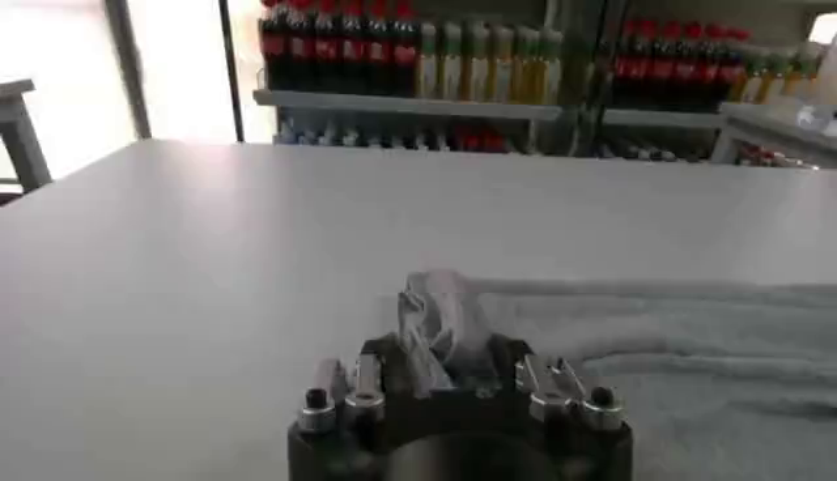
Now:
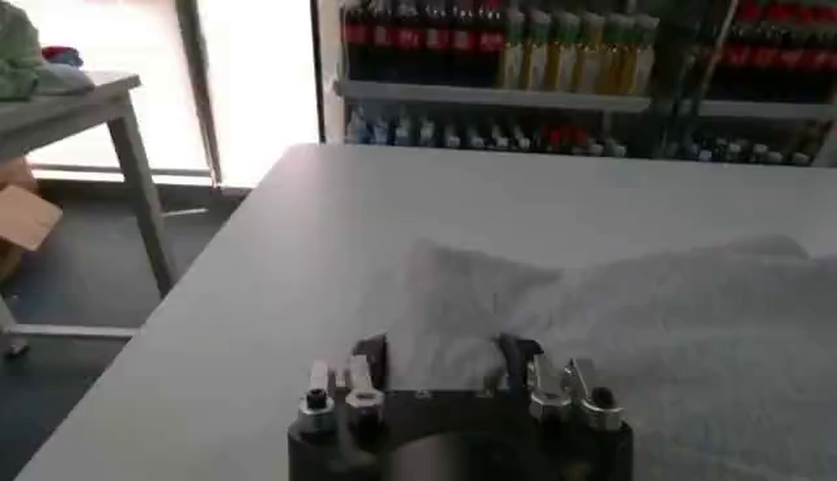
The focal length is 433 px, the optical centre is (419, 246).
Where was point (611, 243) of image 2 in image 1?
[394, 220]
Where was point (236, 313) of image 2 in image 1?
out of view
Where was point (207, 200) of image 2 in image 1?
hidden
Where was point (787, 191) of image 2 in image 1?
[602, 179]
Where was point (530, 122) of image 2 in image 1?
[453, 130]
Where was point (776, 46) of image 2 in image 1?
[671, 59]
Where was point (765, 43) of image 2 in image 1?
[661, 57]
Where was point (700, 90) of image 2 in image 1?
[603, 100]
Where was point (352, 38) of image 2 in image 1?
[270, 49]
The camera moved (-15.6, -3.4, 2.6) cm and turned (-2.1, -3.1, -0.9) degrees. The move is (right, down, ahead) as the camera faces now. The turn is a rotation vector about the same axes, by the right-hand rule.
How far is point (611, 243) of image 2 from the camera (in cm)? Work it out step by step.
Match in image 1: (394, 220)
Lens distortion: small
With the camera's turn undone = (394, 220) rotated by (2.1, 3.1, 0.9) degrees = (418, 204)
Parallax in x = 418 - 611 = -193 px
Pixels from centre = 418 - 419 = -1 px
Depth = (focal length * move right - pixels from centre * move ahead) / parallax = (433 * (-15.6) - (-1) * 2.6) / (-193) = (-6754.8 - (-2.6)) / (-193) = -6752.2 / (-193) = 35.0 cm
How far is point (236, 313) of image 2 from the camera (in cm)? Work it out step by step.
Match in image 1: out of view, so can't triangulate
Depth ≈ 25.3 cm
